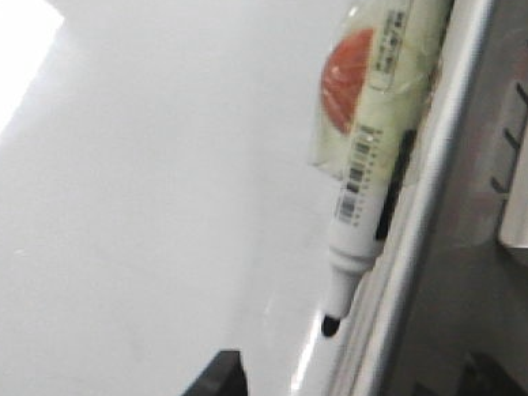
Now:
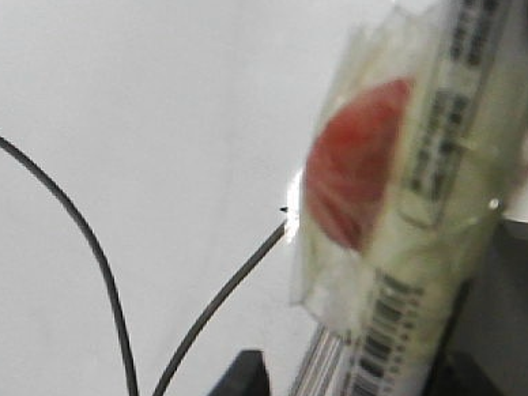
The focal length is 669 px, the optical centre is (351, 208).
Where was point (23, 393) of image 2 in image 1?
[120, 389]
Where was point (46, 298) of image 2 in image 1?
[133, 315]
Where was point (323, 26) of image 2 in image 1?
hidden
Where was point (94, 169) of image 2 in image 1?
[161, 215]
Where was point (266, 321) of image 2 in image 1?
[304, 322]
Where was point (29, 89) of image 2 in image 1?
[109, 160]
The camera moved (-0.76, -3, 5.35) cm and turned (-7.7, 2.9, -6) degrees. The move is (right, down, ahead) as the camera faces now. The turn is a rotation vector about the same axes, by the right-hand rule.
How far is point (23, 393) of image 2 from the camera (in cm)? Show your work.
Match in image 1: (120, 389)
Lens distortion: small
Without the rotation = (120, 389) rotated by (7.7, -2.9, 6) degrees = (75, 272)
Shift in y = 272 - 393 = -121 px
Pixels from centre = 272 - 208 = 64 px
Depth = (focal length * move down - pixels from centre * move ahead) / shift = (669 * (-3) - 64 * 5.35) / (-121) = (-2007 - 342.4) / (-121) = -2349.4 / (-121) = 19.4 cm
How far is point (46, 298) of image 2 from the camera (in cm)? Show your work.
Match in image 1: (133, 315)
Lens distortion: small
Without the rotation = (133, 315) rotated by (7.7, -2.9, 6) degrees = (92, 200)
Shift in y = 200 - 298 = -98 px
Pixels from centre = 200 - 208 = -8 px
Depth = (focal length * move down - pixels from centre * move ahead) / shift = (669 * (-3) - (-8) * 5.35) / (-98) = (-2007 - (-42.8)) / (-98) = -1964.2 / (-98) = 20.0 cm
